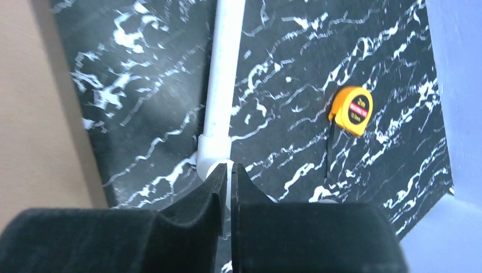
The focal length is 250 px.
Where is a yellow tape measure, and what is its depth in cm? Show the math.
Pixel: (352, 108)
Endpoints: (343, 128), (361, 87)
Apparent size = √((361 - 343)² + (128 - 87)²) = 45 px
Physical size ≈ 5.7 cm
Distance = focal length × physical size / apparent size = 250 × 5.7 / 45 = 31.7 cm
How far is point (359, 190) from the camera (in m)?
0.39
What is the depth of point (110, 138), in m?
0.23
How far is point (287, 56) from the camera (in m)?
0.28
